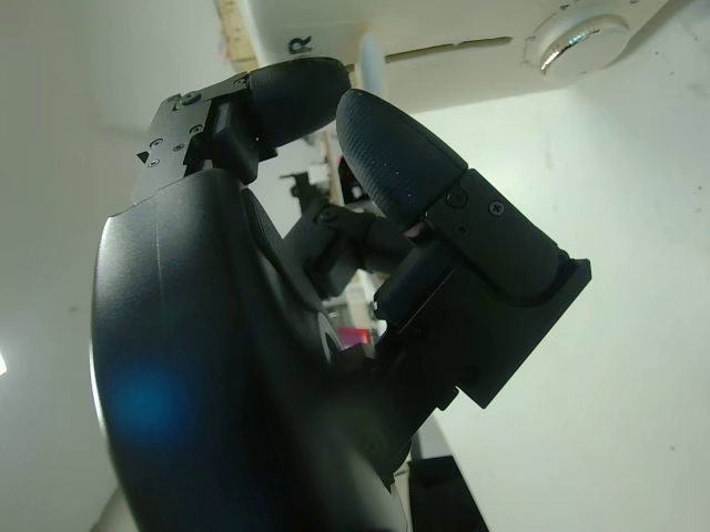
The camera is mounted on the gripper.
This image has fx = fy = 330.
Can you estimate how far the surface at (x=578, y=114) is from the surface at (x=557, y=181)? about 4.4 cm
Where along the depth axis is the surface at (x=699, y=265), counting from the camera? about 15.0 cm
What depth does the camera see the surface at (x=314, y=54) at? about 12.3 cm
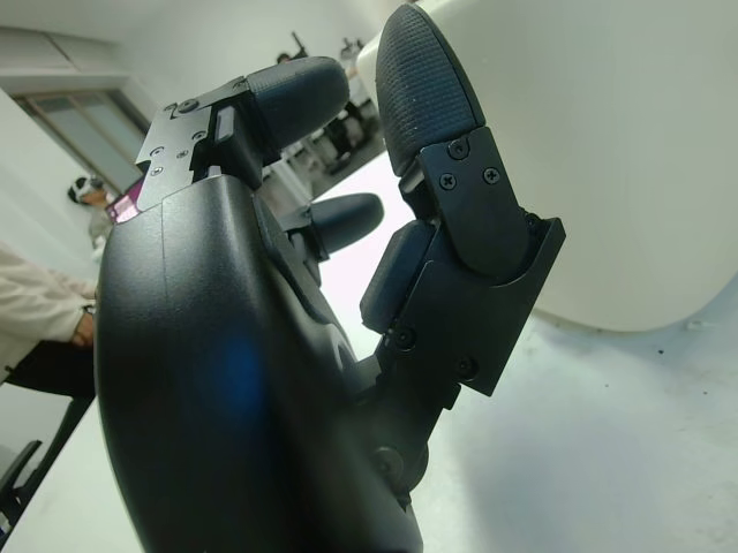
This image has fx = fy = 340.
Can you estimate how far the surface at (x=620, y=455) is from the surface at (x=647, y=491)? about 1.0 cm
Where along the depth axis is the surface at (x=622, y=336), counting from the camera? about 11.4 cm
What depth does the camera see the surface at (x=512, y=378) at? about 12.6 cm
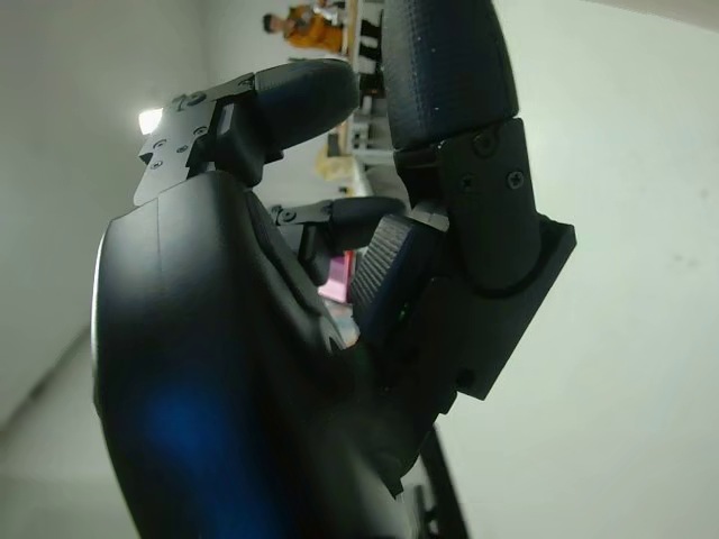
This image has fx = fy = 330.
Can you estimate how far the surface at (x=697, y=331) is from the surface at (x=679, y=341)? about 1.4 cm
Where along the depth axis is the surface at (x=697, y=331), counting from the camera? about 20.3 cm
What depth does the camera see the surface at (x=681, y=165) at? about 21.1 cm
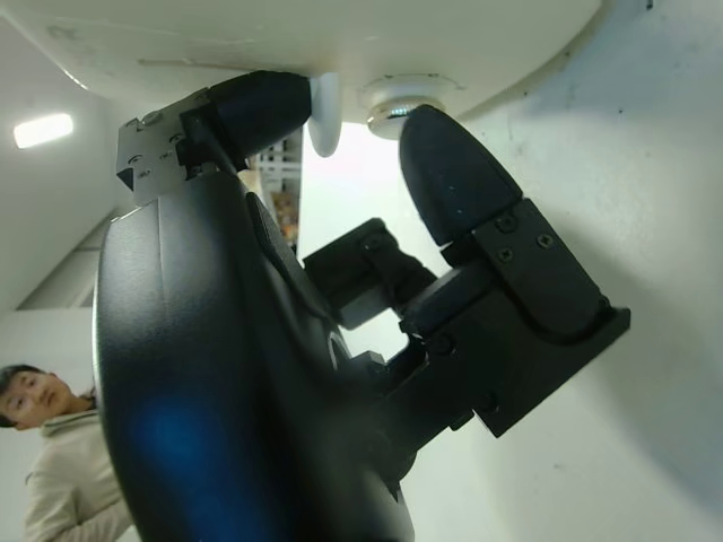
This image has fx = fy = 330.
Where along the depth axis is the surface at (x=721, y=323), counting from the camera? about 8.6 cm
